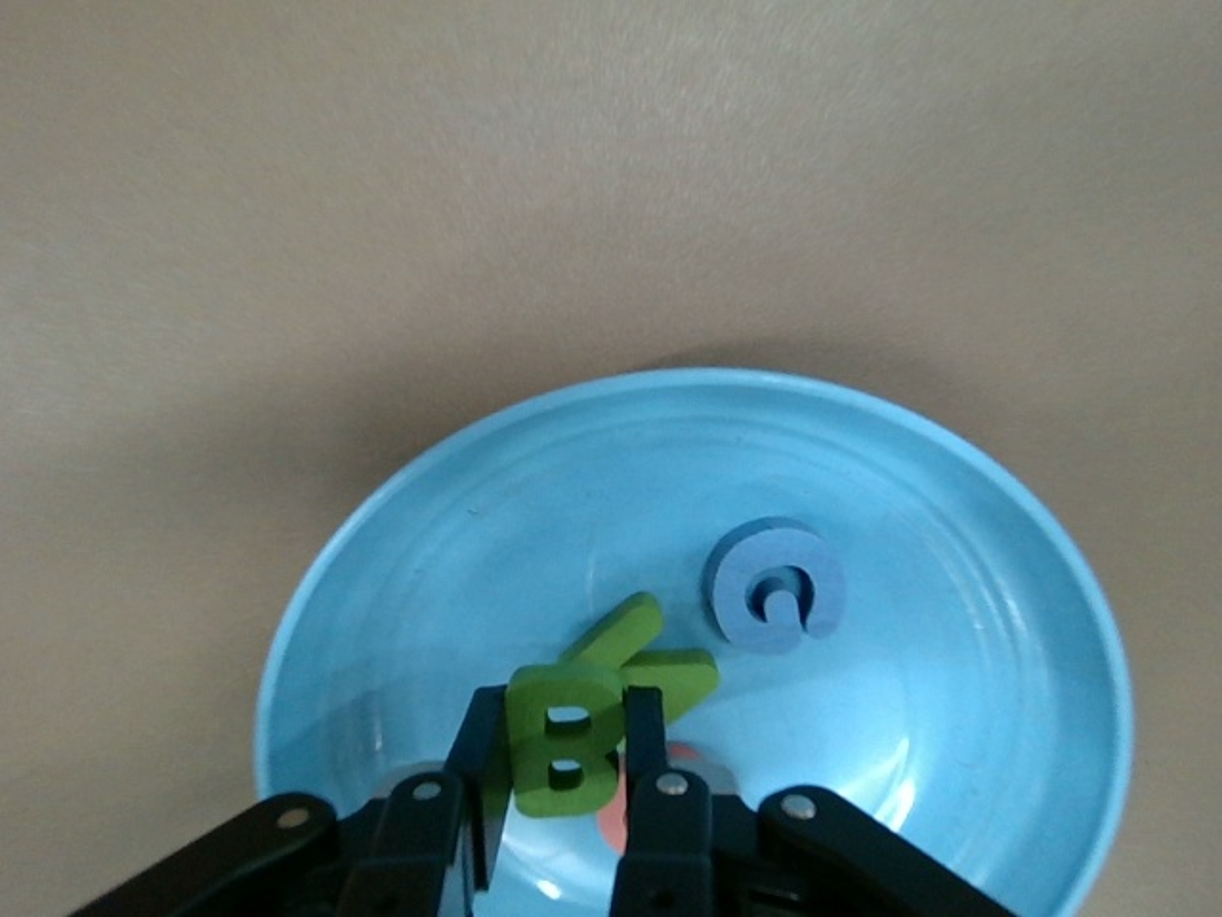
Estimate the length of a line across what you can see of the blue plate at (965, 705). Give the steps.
Physical size: about 17.1 cm
Edges: (319, 556), (1127, 678)
Size in the image = sqrt((1127 - 319)^2 + (678 - 556)^2) = 817 px
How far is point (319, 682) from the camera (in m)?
0.168
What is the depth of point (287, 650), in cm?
15.8
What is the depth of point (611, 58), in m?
0.149
